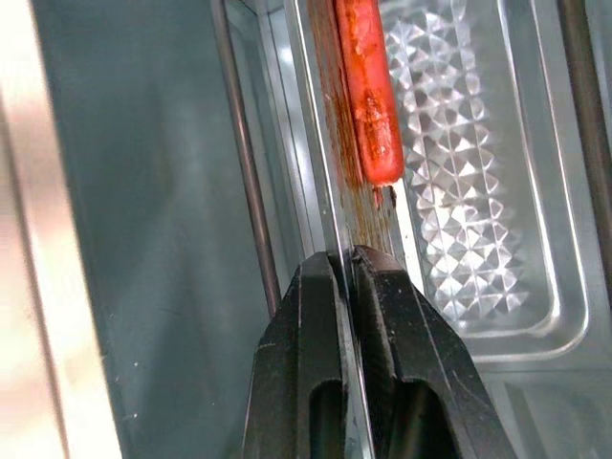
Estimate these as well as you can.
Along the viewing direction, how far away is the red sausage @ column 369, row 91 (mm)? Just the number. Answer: 131
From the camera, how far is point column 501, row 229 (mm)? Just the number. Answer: 242
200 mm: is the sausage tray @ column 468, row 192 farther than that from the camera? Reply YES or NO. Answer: YES
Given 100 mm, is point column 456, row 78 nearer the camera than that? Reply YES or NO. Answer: NO
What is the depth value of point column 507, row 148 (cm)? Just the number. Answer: 23.7
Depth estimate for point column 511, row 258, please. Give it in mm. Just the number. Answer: 241
